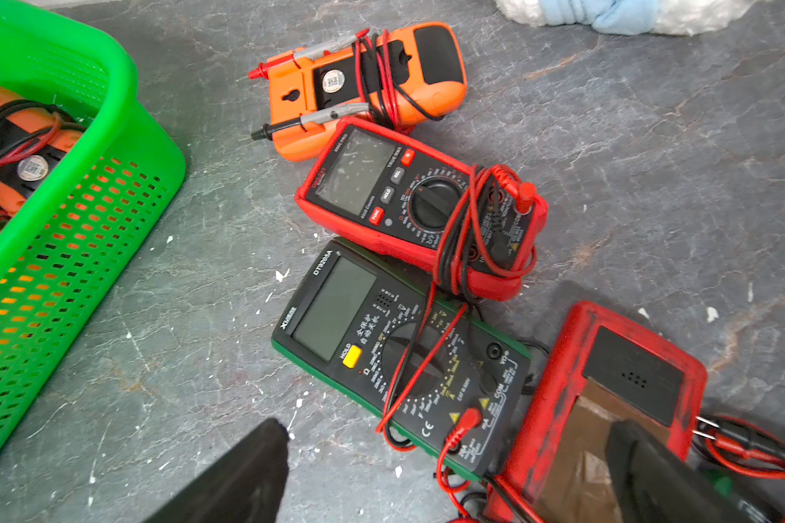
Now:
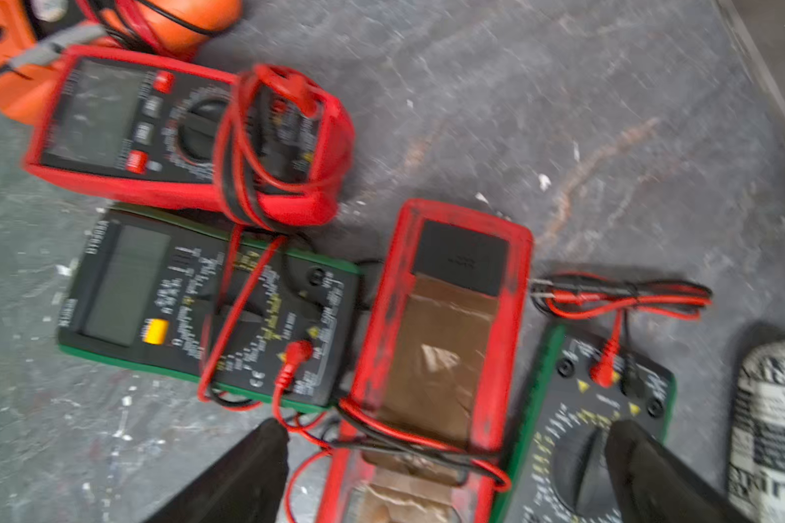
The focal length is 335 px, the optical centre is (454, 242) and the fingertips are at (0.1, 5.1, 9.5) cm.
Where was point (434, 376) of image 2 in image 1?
[591, 487]
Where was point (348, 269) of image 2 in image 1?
[522, 352]
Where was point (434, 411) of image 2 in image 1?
out of view
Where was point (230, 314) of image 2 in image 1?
[419, 363]
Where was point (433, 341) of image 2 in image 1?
[595, 450]
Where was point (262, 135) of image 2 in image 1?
[481, 219]
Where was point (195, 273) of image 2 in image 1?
[392, 316]
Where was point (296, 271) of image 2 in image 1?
[479, 342]
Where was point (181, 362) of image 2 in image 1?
[366, 390]
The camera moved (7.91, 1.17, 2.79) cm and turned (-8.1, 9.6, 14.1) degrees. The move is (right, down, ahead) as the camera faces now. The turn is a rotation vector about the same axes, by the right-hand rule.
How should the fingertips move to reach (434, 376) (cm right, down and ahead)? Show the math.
In image 1: (591, 487)
Lens distortion: small
Corrected for the turn = (591, 487) rotated by (8.1, -9.6, -14.1) degrees = (564, 382)
Disparity in x = 564 - 434 = 130 px
Pixels from centre = 564 - 454 = 110 px
Depth = (focal length × move right - pixels from centre × move ahead) / disparity = (335 × 7.91 - 110 × 2.79) / 130 = (2649.85 - 306.9) / 130 = 2342.95 / 130 = 18.0 cm
Right of the camera ≈ -1.1 cm
Down from the camera ≈ 6.7 cm
Offset = (right, down, depth) - fingertips = (-1.1, 6.7, 18.0) - (0.1, 5.1, 9.5) = (-1.2, 1.6, 8.5) cm
Between the fingers? no
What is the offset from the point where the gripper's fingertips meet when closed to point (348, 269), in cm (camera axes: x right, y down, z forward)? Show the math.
In image 1: (522, 352)
Lens distortion: small
Corrected for the turn = (522, 352) rotated by (8.1, -9.6, -14.1) degrees = (482, 288)
Disparity in x = 482 - 348 = 134 px
Pixels from centre = 482 - 454 = 28 px
Depth = (focal length × move right - pixels from centre × move ahead) / disparity = (335 × 7.91 - 28 × 2.79) / 134 = (2649.85 - 78.12) / 134 = 2571.73 / 134 = 19.2 cm
Right of the camera = (x - centre x) × depth / focal length = (348 - 454) × 19.2 / 335 = -6.1 cm
Down from the camera = (y - centre y) × depth / focal length = (269 - 242) × 19.2 / 335 = 1.5 cm
Offset = (right, down, depth) - fingertips = (-6.1, 1.5, 19.2) - (0.1, 5.1, 9.5) = (-6.2, -3.6, 9.7) cm
Between the fingers? no
